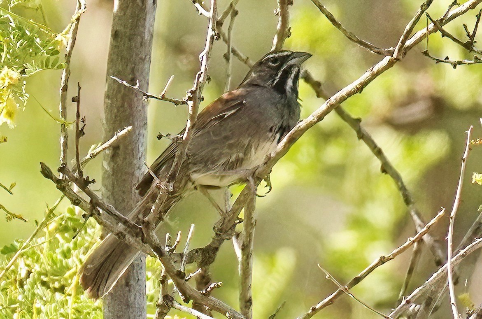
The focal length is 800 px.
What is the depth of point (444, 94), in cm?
39.5
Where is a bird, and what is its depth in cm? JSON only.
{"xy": [214, 150], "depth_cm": 37.0}
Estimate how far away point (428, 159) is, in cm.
39.4
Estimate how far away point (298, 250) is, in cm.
41.0
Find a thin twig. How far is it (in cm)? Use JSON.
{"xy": [384, 165], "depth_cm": 39.4}
